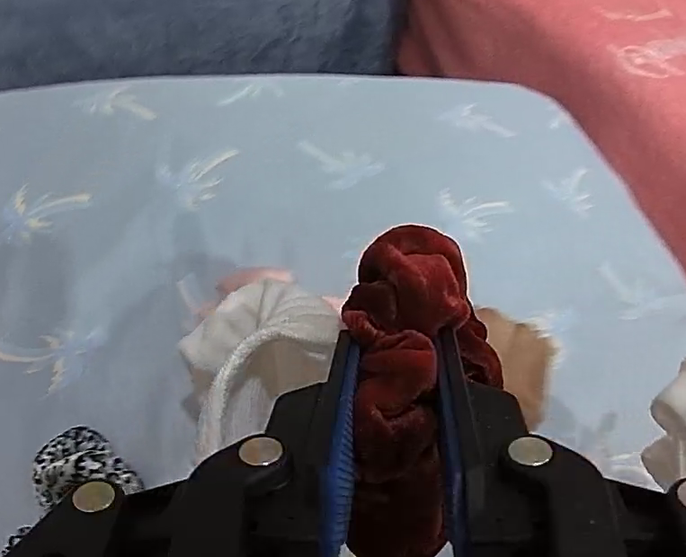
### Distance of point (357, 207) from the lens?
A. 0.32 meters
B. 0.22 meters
A. 0.32 meters

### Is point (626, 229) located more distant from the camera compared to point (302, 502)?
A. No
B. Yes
B. Yes

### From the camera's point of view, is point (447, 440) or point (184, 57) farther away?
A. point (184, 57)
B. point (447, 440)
A. point (184, 57)

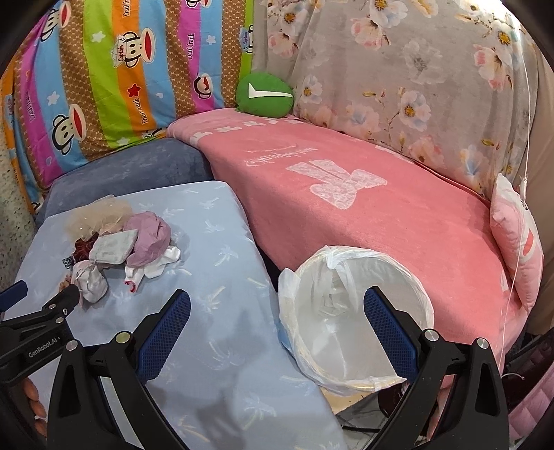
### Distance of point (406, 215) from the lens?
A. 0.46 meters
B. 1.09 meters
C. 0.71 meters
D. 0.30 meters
A. 0.46 meters

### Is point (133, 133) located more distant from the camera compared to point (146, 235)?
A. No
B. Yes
B. Yes

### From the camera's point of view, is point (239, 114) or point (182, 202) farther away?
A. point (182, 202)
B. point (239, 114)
B. point (239, 114)

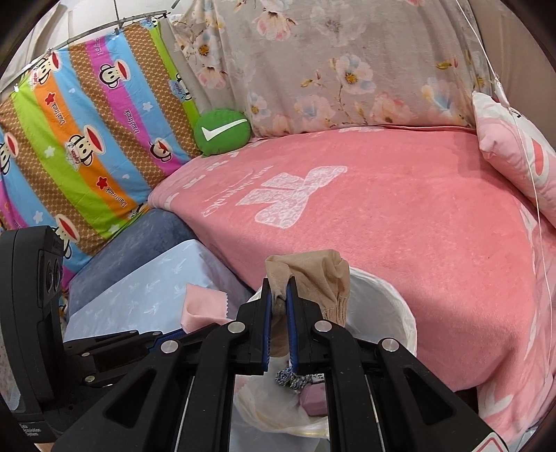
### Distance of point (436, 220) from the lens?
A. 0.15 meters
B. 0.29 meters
B. 0.29 meters

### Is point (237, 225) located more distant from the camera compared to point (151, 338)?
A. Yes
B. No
A. Yes

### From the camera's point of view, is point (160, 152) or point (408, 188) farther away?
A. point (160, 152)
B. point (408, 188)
A. point (160, 152)

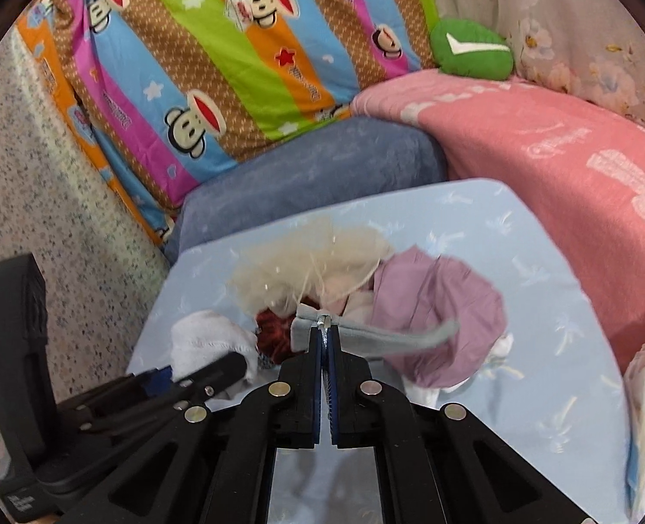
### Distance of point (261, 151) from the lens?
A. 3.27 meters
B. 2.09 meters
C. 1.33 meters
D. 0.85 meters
D. 0.85 meters

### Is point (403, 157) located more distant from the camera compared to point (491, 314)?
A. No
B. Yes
B. Yes

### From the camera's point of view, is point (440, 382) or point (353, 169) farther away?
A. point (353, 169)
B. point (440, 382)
A. point (353, 169)

